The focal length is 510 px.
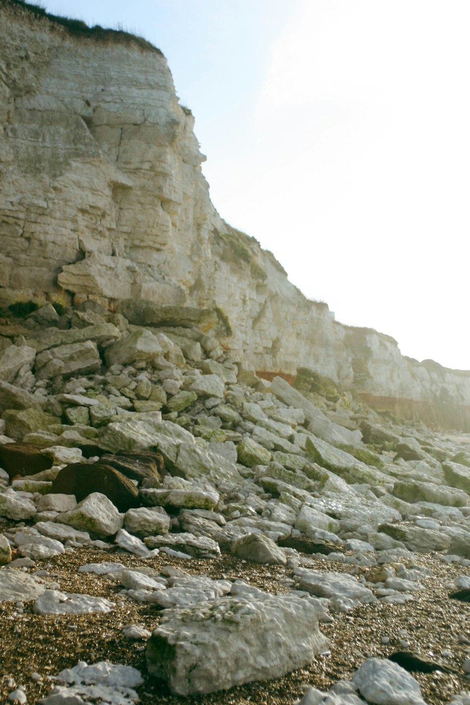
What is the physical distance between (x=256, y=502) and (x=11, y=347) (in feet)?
17.3

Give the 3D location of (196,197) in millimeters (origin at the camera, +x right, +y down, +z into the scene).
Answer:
(-1323, -5279, 17314)

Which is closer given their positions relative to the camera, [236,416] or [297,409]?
[236,416]

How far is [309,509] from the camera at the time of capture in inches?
233

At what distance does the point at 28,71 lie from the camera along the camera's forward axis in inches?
578

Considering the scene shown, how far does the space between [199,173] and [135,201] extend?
354 centimetres

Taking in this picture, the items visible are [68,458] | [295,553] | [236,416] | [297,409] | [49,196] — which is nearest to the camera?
[295,553]

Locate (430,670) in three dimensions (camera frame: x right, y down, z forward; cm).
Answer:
(96, 156, 245)

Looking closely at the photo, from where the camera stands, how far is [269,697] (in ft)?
6.92

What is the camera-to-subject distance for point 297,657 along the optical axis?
2400 mm

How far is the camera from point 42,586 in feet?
10.1

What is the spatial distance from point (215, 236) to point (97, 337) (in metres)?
13.4

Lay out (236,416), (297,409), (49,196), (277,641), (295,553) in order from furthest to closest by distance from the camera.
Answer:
(49,196), (297,409), (236,416), (295,553), (277,641)

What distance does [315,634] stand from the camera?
2623 mm

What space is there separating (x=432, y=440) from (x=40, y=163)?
21.3m

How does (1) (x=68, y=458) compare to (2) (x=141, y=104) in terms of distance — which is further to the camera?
(2) (x=141, y=104)

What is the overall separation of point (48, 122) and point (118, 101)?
219cm

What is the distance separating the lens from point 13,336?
10015mm

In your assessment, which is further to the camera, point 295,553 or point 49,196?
point 49,196

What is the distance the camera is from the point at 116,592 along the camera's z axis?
3.20 m

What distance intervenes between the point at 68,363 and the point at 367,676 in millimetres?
7639

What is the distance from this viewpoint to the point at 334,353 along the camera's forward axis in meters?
34.0

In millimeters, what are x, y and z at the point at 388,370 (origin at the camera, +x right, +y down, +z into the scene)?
(11738, 1383, 38557)
